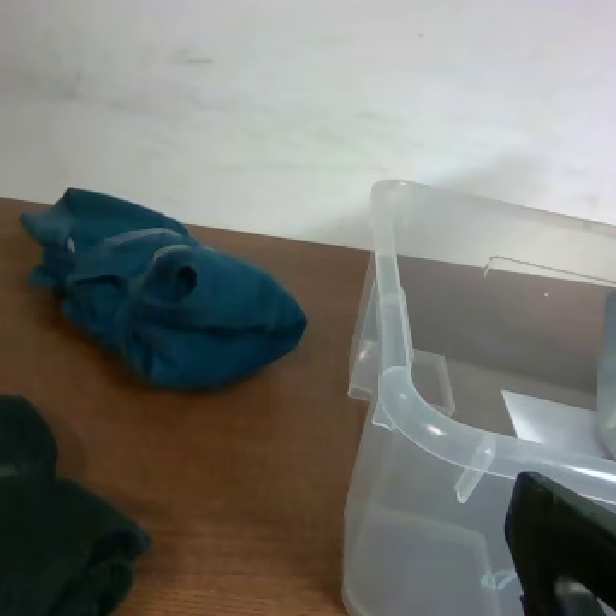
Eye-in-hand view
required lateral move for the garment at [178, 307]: left
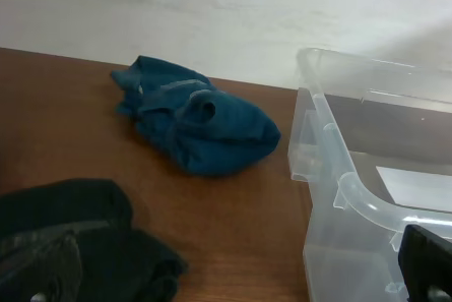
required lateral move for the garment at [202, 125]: left
